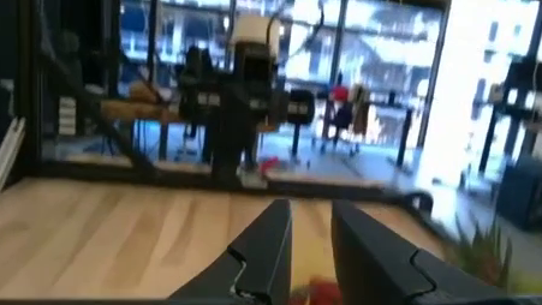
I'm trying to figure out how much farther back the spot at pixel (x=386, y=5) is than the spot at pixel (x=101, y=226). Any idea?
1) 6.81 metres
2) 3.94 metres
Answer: 2
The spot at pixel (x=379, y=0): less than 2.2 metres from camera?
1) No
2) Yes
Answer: 1
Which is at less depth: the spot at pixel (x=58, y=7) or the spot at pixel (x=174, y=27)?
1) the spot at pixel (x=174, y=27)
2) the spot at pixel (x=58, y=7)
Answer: 2
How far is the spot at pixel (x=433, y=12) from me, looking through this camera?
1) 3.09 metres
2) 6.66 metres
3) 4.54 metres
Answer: 3
